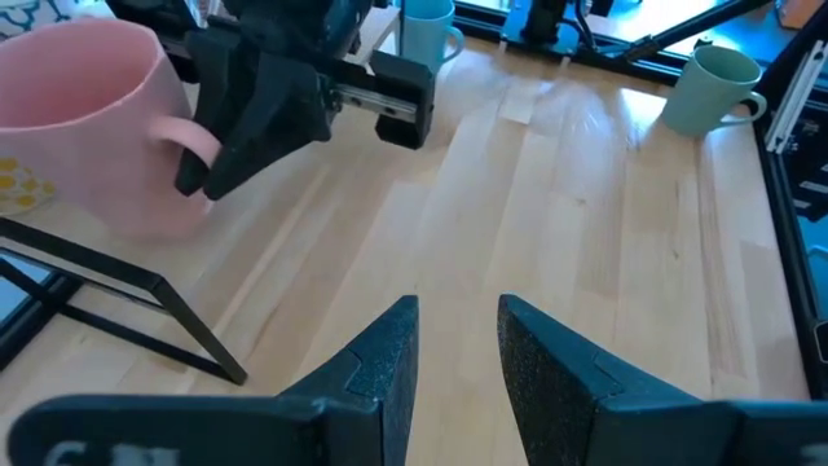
Working up from the photo's lower edge, would the pink mug located at (x=96, y=114) be met sooner than the yellow-dotted mug located at (x=27, y=192)?
[a] no [b] yes
a
Suppose a hand presses on the camera-view right side of the yellow-dotted mug located at (x=27, y=192) and shoves it sideways; will the yellow-dotted mug located at (x=27, y=192) go toward the gripper or away from the gripper?
[a] toward the gripper [b] away from the gripper
b
